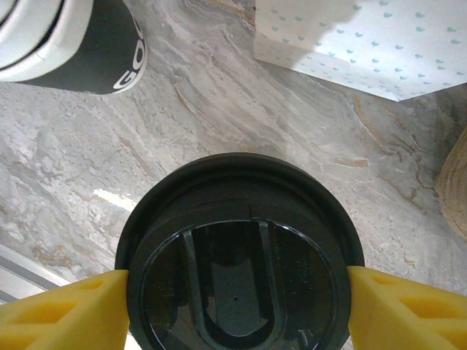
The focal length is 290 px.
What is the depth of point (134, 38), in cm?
18.2
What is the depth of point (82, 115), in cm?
22.8
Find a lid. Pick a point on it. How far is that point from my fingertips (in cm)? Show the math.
Where the fingertips would meet: at (237, 283), depth ≈ 9.3 cm
Lid: at (241, 255), depth ≈ 8.4 cm
Ahead = object depth − fingertip depth = 8.4 − 9.3 = -0.9 cm
Right of the fingertips ≈ 0.1 cm
Down from the fingertips ≈ -1.2 cm
Straight-line distance = √(ahead² + right² + down²) = √((-0.9)² + 0.1² + (-1.2)²) = 1.5 cm
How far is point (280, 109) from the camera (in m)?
0.216
